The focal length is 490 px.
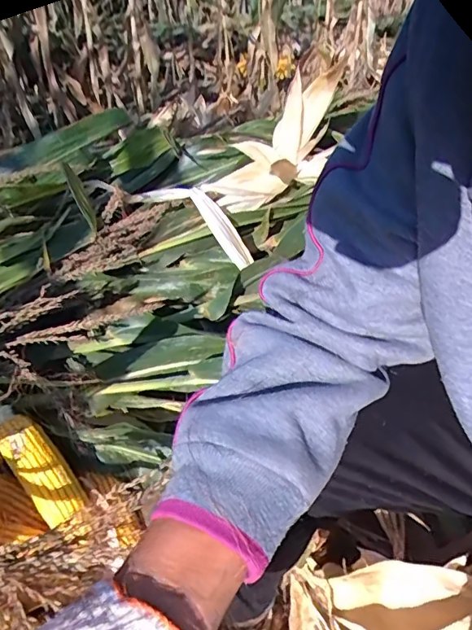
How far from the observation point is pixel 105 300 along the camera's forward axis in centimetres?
92.8

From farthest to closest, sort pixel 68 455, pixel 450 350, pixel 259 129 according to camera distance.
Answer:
pixel 259 129, pixel 68 455, pixel 450 350

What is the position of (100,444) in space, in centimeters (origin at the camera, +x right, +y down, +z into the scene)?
(-20.5, 19.6, 74.1)

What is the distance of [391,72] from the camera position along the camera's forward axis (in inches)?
9.85

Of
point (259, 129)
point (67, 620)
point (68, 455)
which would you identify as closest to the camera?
point (67, 620)

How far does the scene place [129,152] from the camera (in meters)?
1.150

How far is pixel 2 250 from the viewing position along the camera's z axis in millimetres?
844

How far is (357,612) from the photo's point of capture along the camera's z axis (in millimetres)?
533

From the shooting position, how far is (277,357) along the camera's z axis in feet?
1.033

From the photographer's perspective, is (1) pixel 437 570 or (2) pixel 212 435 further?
(1) pixel 437 570

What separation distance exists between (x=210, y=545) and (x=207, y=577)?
0.047 feet

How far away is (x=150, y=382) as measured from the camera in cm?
78.0

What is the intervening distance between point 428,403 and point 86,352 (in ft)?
2.031

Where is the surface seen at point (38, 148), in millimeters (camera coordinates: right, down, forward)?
(-414, -349, 1028)

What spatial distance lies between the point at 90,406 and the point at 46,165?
0.557m

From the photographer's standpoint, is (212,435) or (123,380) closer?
(212,435)

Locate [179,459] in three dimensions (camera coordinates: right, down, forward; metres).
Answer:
(-0.034, 0.086, 0.292)

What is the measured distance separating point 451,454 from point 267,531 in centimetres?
20.1

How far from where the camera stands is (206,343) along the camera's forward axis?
2.723 ft

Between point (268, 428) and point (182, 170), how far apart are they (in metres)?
0.919

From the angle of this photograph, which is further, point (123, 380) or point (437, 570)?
point (123, 380)

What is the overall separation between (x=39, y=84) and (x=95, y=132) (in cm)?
174.8

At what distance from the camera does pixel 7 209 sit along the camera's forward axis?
3.066 ft
